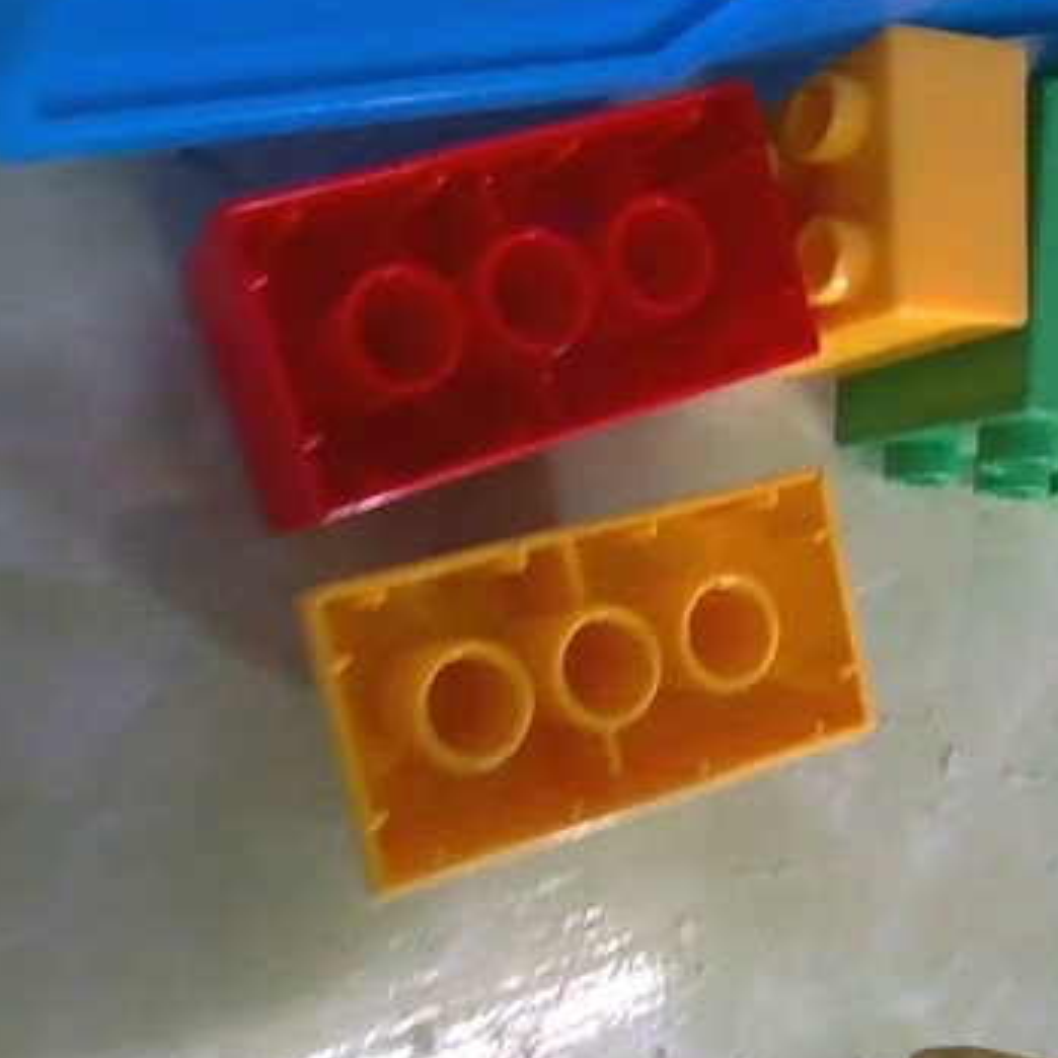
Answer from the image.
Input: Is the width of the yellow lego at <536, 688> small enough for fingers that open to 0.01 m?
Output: Nope
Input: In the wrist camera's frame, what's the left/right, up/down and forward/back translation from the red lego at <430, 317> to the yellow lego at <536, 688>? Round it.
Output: Right by 0.01 m, down by 0.04 m, forward by 0.01 m
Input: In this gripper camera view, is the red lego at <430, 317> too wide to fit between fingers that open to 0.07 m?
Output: Nope
